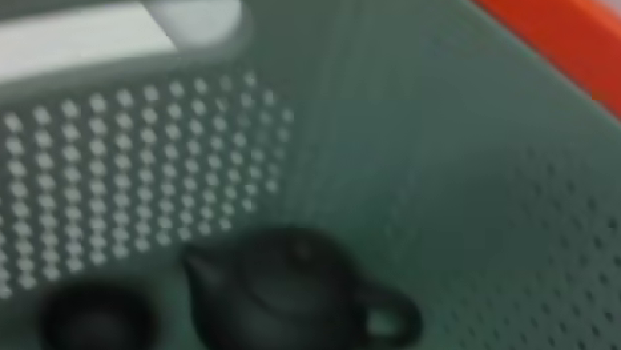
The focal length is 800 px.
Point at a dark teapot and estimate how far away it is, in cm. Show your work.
Location: (290, 306)
Edge pixels: (196, 326), (374, 284)
Span in the image = sqrt((374 - 196)^2 + (326 - 284)^2) = 183 px
Physical span: about 8.2 cm
Depth = focal length * physical span / span in the image = 800 * 8.2 / 183 = 35.8 cm
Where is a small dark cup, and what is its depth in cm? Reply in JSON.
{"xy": [99, 329], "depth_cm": 34.4}
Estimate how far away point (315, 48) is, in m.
0.32
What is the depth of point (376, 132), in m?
0.34
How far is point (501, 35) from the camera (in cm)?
28.6
